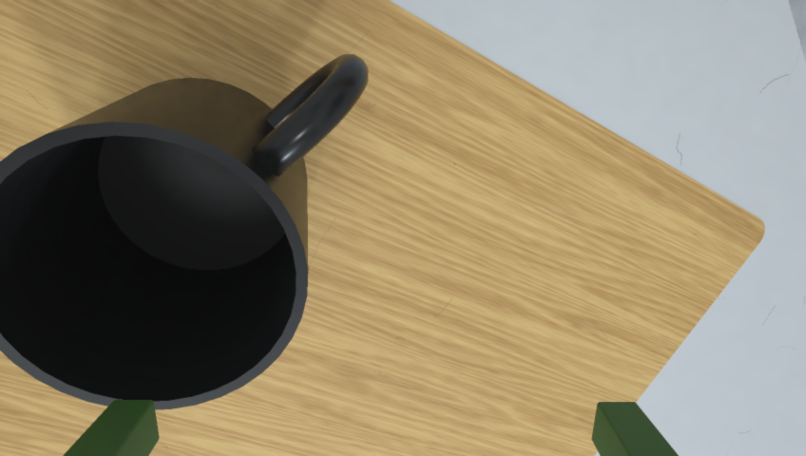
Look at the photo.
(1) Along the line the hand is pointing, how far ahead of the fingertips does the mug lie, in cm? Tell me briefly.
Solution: Roughly 10cm.
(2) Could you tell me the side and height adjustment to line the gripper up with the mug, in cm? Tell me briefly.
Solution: It needs 9cm to the left and 1cm up.
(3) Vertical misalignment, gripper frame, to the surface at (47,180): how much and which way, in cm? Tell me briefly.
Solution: Jog 4cm up.
